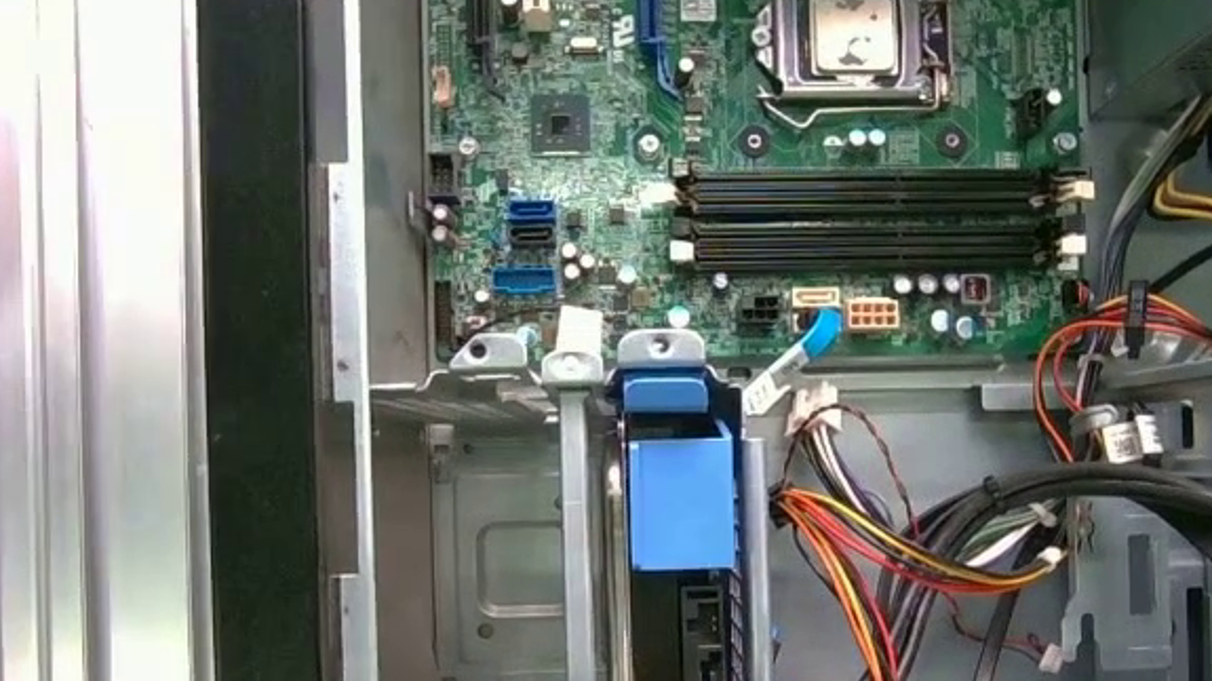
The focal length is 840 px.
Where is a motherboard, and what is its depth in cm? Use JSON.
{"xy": [715, 138], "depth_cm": 31.1}
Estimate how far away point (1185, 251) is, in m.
0.330
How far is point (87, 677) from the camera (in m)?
0.317
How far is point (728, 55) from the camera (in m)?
0.312
